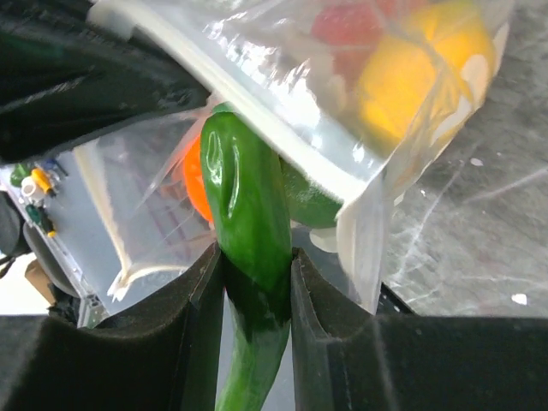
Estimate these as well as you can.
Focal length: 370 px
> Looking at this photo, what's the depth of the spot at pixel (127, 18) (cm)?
about 11.8cm
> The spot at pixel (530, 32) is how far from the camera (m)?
about 0.236m
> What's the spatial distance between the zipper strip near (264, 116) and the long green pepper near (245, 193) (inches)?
about 1.0in
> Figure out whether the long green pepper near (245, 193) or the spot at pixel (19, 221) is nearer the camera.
the long green pepper near (245, 193)
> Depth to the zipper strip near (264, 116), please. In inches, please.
about 4.2in
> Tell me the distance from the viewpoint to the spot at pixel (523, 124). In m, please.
about 0.249m
